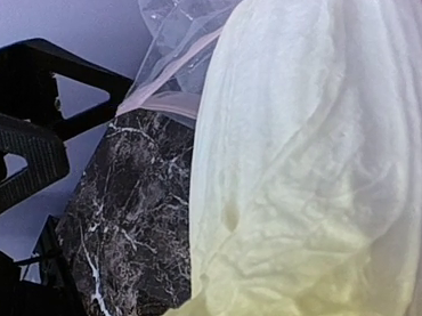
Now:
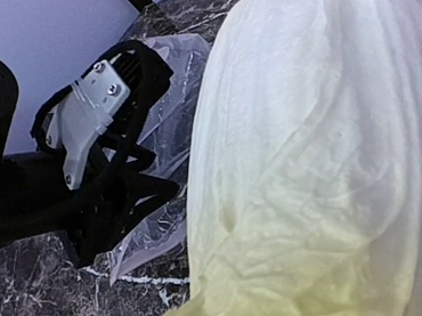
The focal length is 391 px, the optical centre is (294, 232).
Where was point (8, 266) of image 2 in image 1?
[98, 185]
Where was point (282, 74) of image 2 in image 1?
moved
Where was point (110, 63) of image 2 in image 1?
out of view
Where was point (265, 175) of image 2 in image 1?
moved
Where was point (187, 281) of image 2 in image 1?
hidden
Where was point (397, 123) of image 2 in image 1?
moved
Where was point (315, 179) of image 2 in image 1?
moved
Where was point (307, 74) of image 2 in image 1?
moved
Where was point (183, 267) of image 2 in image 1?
hidden
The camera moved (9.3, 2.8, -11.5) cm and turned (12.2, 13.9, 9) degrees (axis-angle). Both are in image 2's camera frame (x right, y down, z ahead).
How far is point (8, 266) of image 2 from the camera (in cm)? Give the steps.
Match in image 1: (98, 185)
Lens distortion: too large to triangulate
Depth by eye ~ 51.8 cm
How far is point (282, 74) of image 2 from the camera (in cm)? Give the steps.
Match in image 1: it moved, so can't triangulate
Depth by eye ~ 7.9 cm
